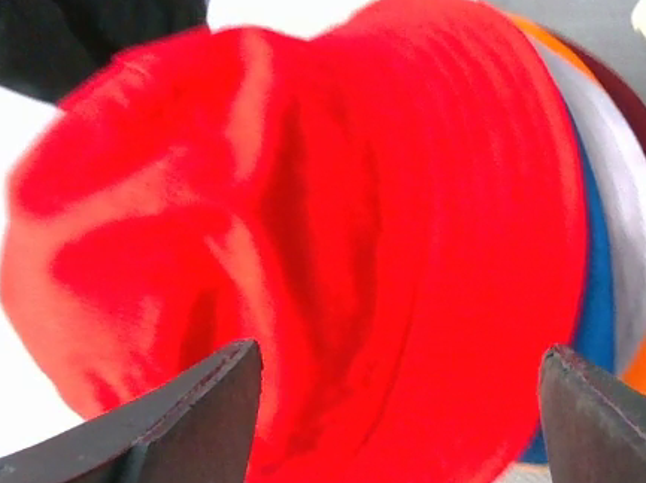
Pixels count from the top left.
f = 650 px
the red hat at (x=308, y=196) ahead of fingertips along the gripper's axis: 6.0 centimetres
the red hat at (x=308, y=196) sideways distance from gripper: 2.7 centimetres to the left
